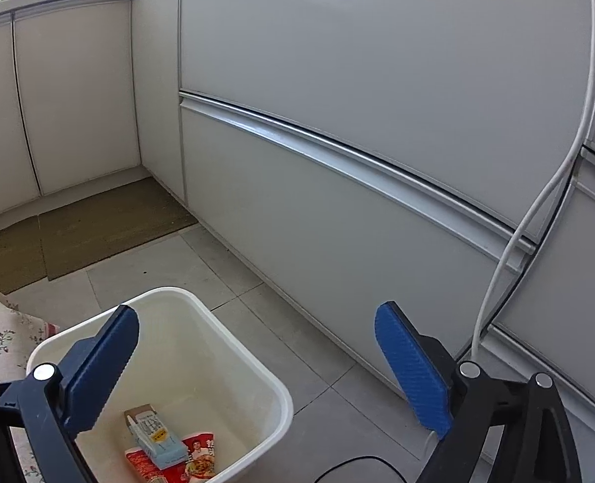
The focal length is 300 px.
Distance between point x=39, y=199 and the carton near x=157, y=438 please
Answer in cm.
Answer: 92.1 cm.
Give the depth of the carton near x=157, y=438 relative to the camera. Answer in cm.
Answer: 33.8 cm.
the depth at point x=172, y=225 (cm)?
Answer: 86.8 cm.
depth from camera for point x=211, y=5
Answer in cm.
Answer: 41.8 cm.
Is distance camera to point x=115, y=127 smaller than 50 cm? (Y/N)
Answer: N.
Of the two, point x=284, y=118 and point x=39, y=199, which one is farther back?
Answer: Point x=39, y=199.
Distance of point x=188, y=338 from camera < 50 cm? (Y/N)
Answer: Y.
